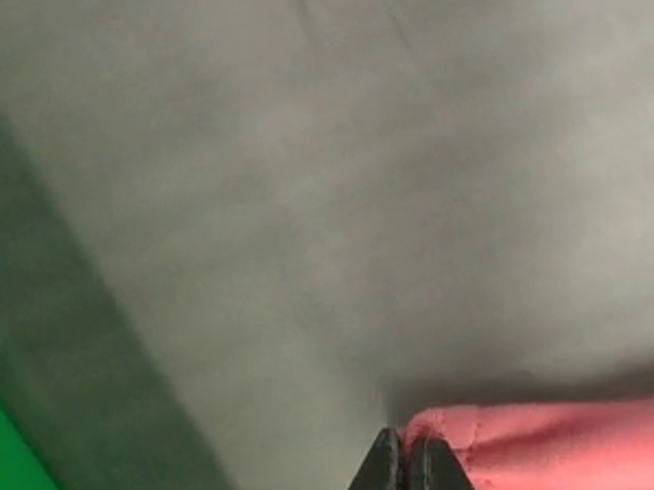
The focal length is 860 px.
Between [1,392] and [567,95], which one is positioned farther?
[1,392]

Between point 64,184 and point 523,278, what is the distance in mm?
82

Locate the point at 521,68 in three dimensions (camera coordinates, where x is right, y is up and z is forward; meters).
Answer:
(0.031, 0.028, 0.137)

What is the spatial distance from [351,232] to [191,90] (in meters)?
0.035

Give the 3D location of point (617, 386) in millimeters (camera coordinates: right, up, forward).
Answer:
(52, -25, 147)

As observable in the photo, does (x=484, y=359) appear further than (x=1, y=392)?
No

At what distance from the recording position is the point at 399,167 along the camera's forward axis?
146mm

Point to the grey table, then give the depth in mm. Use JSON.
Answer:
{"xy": [497, 82], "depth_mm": 139}

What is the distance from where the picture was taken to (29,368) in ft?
0.564

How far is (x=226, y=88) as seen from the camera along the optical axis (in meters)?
0.149

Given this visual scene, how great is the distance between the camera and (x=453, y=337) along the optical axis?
0.496ft

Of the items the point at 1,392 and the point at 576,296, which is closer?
the point at 576,296

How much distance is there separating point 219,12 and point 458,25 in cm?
3.8

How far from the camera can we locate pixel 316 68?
145mm

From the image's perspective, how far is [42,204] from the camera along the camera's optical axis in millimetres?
162

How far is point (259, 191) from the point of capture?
153mm

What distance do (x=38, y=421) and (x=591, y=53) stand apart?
0.124 metres

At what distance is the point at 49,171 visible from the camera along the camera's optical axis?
0.160 meters
